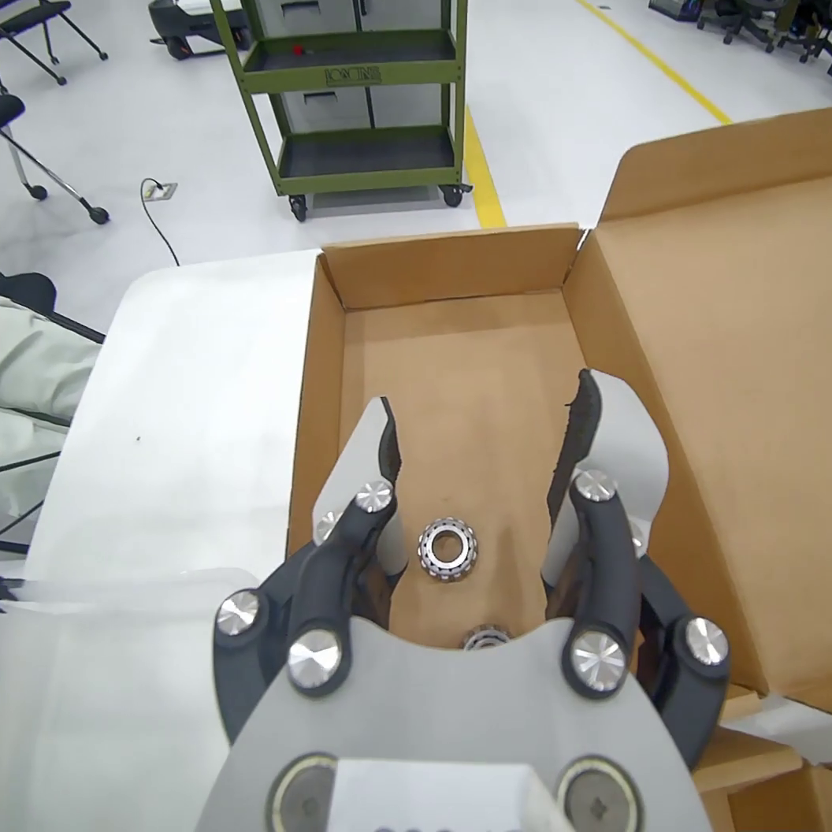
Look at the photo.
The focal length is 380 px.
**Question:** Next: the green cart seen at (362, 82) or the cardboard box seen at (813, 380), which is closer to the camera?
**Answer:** cardboard box

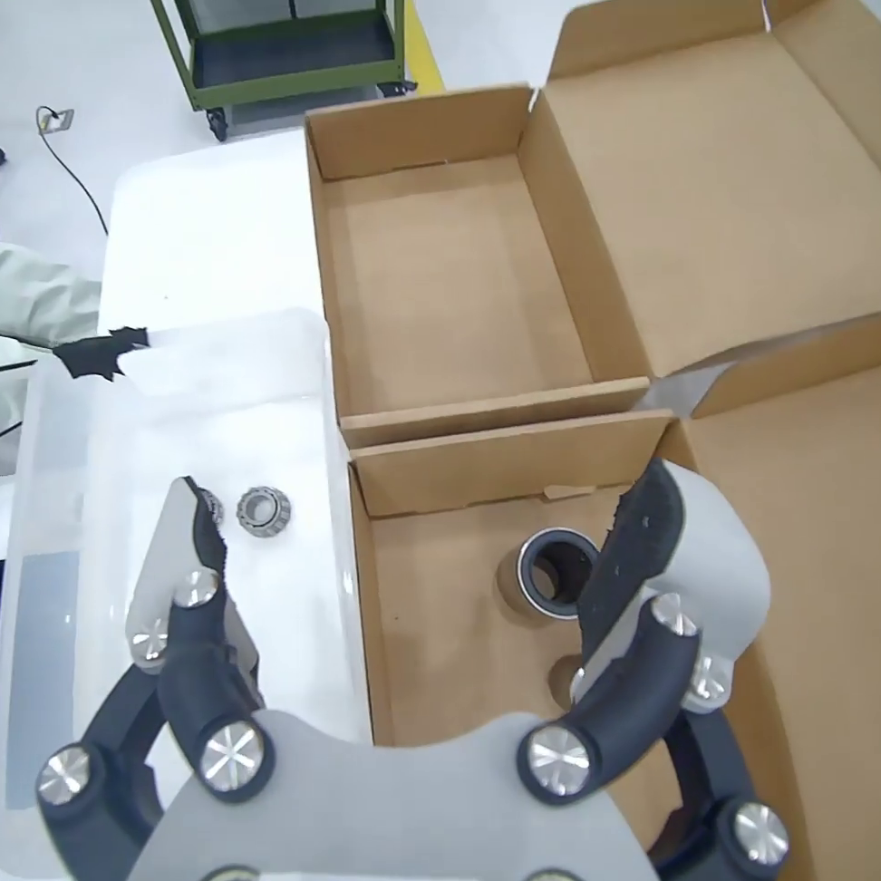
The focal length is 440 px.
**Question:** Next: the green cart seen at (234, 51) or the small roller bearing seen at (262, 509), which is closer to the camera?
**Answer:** small roller bearing

